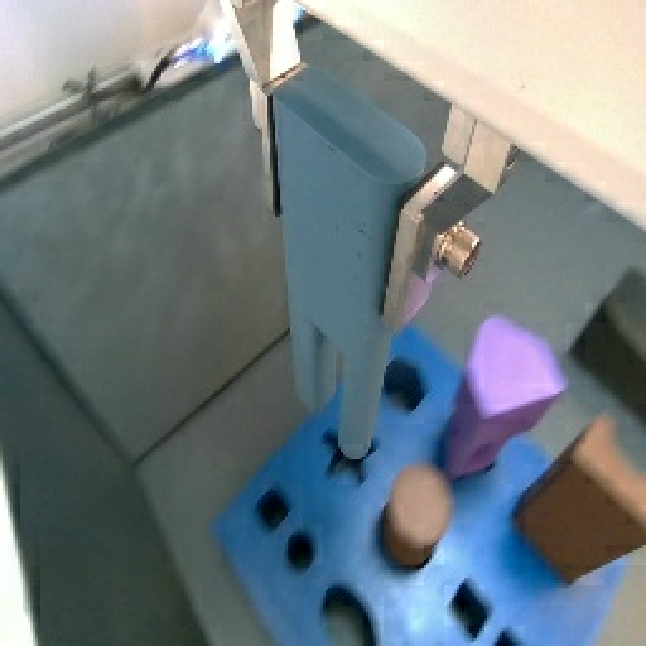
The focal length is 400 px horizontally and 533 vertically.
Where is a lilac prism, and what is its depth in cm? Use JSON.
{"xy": [513, 377], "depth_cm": 24.3}
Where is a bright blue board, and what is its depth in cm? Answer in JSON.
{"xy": [521, 601], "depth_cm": 27.7}
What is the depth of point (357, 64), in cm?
45.9
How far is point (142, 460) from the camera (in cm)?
38.4
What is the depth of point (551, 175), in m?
0.561
